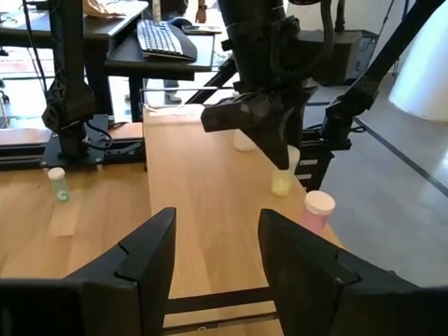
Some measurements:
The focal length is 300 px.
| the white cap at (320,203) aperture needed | 1.1 inches |
